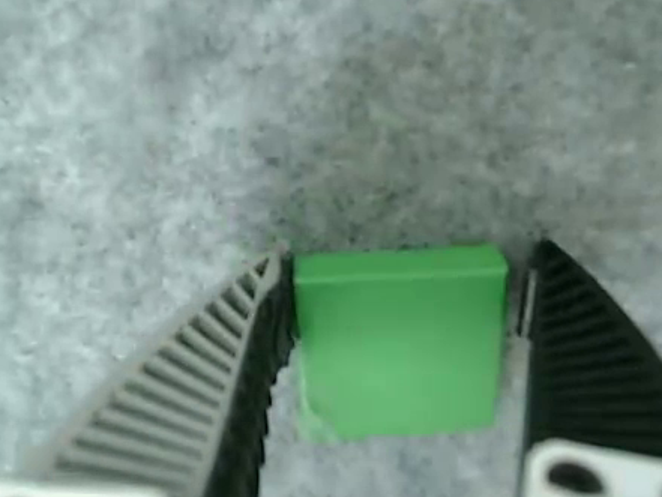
(1) What gripper opening do I need for the green square at (x=400, y=328) (mm)? Just the number.
Solution: 35
(2) Depth estimate for the green square at (x=400, y=328), please. (in mm) Just the number.
Solution: 116
